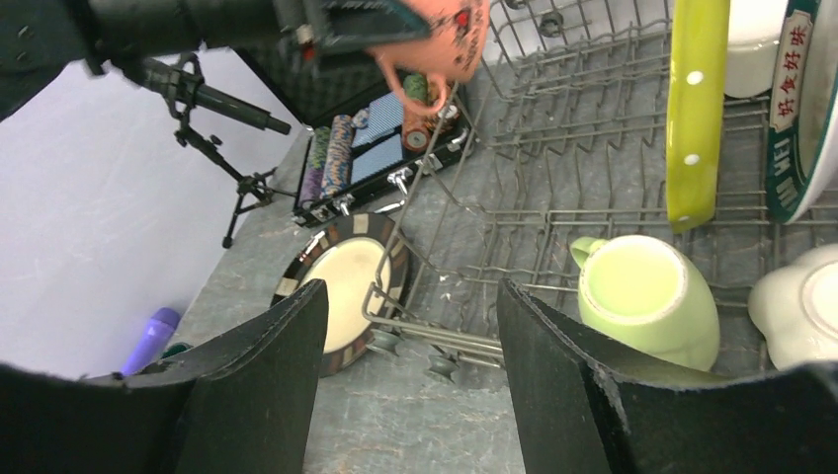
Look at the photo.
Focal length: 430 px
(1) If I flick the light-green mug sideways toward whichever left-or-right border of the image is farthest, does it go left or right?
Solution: Left.
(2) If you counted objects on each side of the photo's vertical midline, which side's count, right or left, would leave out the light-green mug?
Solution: Left.
